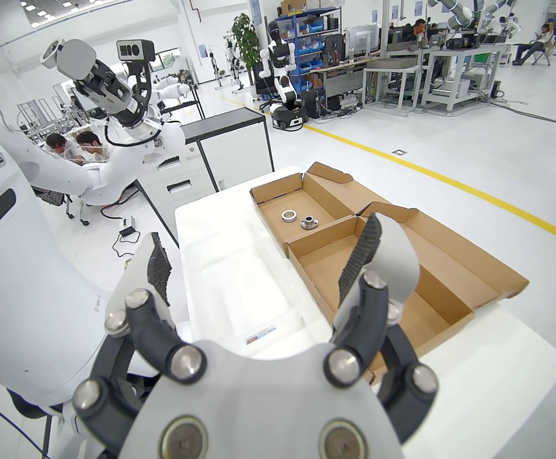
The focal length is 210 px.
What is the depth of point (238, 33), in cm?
433.0
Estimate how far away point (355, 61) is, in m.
3.598
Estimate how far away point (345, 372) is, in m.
0.055
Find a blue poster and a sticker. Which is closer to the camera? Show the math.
Blue poster: pixel (255, 10), depth ≈ 424.2 cm
Sticker: pixel (265, 332), depth ≈ 44.1 cm
Depths: 44.1 < 424.2
Closer: sticker
